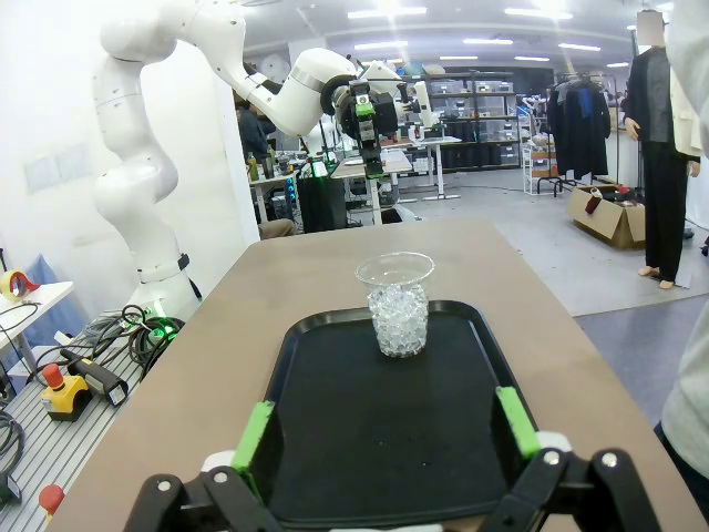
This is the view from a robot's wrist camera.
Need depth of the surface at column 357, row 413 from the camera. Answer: 37.9 cm or so.
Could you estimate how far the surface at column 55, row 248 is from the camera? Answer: 204.9 cm or so.
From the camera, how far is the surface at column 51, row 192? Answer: Somewhere near 191.2 cm.
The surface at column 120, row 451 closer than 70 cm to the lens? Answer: yes
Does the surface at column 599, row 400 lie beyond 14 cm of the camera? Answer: yes
